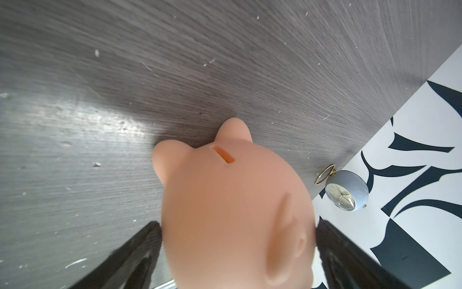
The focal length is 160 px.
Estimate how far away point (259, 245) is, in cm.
7.7
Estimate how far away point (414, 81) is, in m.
0.356
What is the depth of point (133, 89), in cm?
9.5
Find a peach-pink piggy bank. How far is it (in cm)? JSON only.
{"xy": [238, 214], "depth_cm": 7.8}
